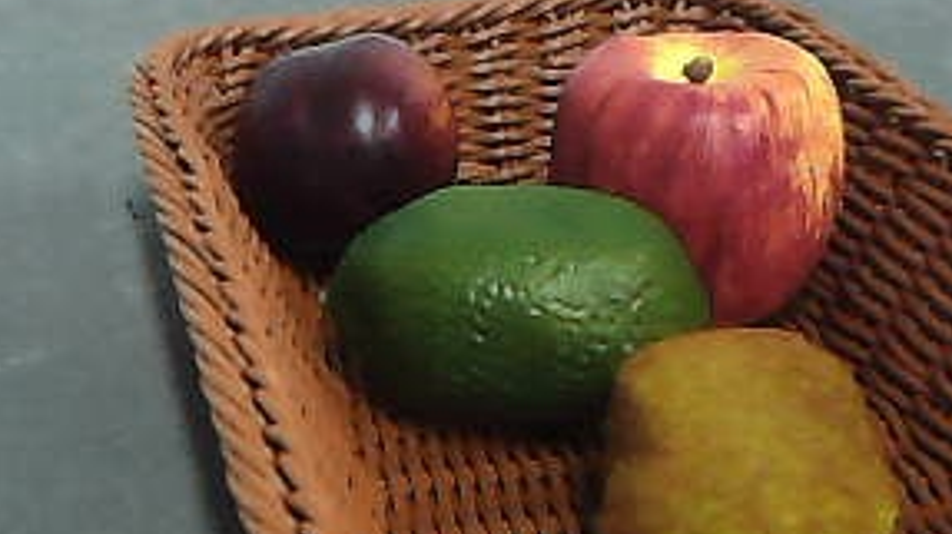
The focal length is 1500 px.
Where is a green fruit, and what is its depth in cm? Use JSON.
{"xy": [492, 303], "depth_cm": 31.8}
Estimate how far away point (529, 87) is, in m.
0.454
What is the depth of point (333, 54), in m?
0.395
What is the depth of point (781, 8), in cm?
43.0
